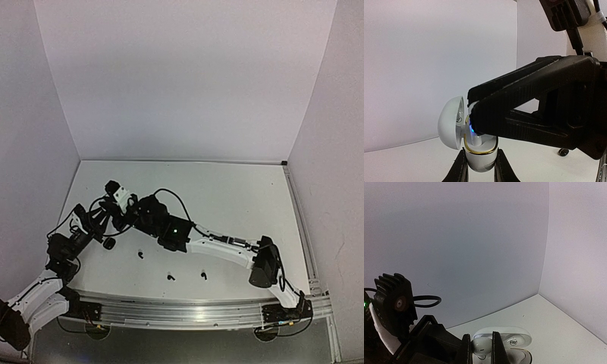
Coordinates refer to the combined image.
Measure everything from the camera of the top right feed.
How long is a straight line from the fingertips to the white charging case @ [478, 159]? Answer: 2.2 centimetres
